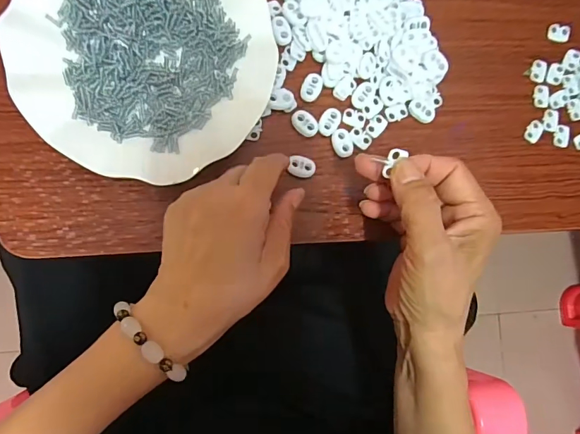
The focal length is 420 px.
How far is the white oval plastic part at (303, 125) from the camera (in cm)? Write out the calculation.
Endpoints: (304, 110), (304, 137)
True size ≈ 2.1 cm
Apparent size = 137 − 110 = 27 px
Depth = focal length × true size / apparent size = 420 × 2.1 / 27 = 32.7 cm
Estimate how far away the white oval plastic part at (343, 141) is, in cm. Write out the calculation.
Endpoints: (342, 128), (342, 158)
True size ≈ 2.3 cm
Apparent size = 158 − 128 = 30 px
Depth = focal length × true size / apparent size = 420 × 2.3 / 30 = 32.2 cm
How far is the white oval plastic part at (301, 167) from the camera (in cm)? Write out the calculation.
Endpoints: (287, 168), (316, 168)
True size ≈ 2.2 cm
Apparent size = 316 − 287 = 29 px
Depth = focal length × true size / apparent size = 420 × 2.2 / 29 = 31.9 cm
